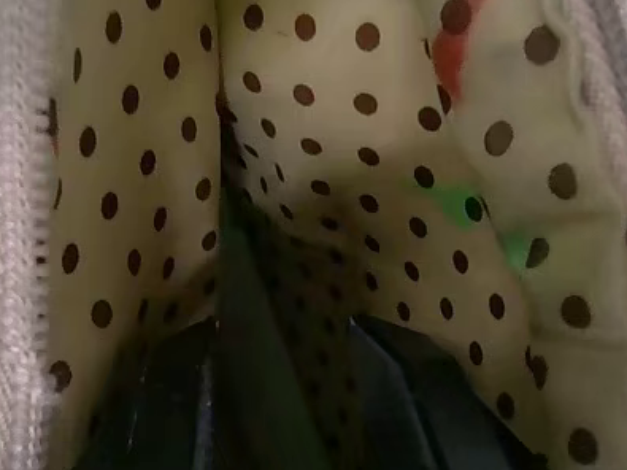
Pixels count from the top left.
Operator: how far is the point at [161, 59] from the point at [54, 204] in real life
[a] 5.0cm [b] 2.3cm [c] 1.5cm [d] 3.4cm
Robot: [d]
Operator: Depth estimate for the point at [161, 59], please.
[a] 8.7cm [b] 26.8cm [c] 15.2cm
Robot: [a]
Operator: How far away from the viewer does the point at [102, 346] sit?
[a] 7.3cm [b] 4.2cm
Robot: [a]
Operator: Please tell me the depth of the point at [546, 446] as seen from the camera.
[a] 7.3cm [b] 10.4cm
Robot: [a]
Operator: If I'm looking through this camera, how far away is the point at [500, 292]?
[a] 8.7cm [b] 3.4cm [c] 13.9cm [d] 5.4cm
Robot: [a]
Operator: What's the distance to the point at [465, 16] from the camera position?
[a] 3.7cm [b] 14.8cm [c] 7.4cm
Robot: [c]
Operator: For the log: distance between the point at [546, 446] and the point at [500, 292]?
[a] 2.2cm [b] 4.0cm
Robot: [a]
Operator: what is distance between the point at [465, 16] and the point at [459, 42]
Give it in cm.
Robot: 0.3cm.
